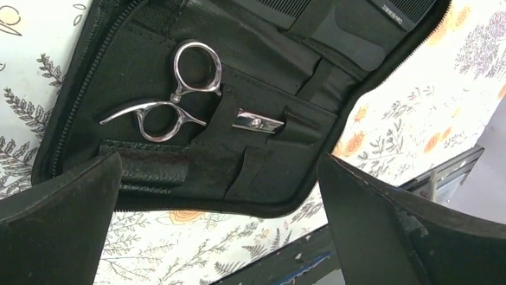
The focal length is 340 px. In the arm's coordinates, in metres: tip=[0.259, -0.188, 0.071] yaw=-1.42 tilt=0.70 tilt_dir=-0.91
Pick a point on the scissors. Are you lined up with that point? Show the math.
Scissors: at (247, 120)
Where the gripper would land, going straight down: (172, 119)
Gap right in the picture ≈ 0.051 m
Gap up in the picture ≈ -0.019 m
Picture right, in the arm's axes = (cos(yaw), sin(yaw)) = (cos(-1.42), sin(-1.42)) = (0.150, -0.989)
Picture up, in the arm's axes = (-sin(yaw), cos(yaw)) = (0.989, 0.150)
Move = gap right * picture right + gap up * picture up = 0.051 * (0.150, -0.989) + (-0.019) * (0.989, 0.150) = (-0.011, -0.053) m
New position = tip + move = (0.259, -0.188) + (-0.011, -0.053) = (0.248, -0.241) m
Distance to move = sqrt((-0.011)^2 + (-0.053)^2) = 0.054 m
Lined up (within 0.02 m)? 0.054 >= 0.02, so no
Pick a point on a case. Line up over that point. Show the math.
Case: at (312, 2)
Where the gripper would land, going straight down: (172, 119)
Gap right in the picture ≈ 0.085 m
Gap up in the picture ≈ 0.051 m
Picture right, in the arm's axes = (cos(yaw), sin(yaw)) = (cos(-1.42), sin(-1.42)) = (0.150, -0.989)
Picture up, in the arm's axes = (-sin(yaw), cos(yaw)) = (0.989, 0.150)
Move = gap right * picture right + gap up * picture up = 0.085 * (0.150, -0.989) + 0.051 * (0.989, 0.150) = (0.063, -0.076) m
New position = tip + move = (0.259, -0.188) + (0.063, -0.076) = (0.322, -0.264) m
Distance to move = sqrt(0.063^2 + (-0.076)^2) = 0.099 m
Already lined up (within 0.02 m)? 0.099 >= 0.02, so no
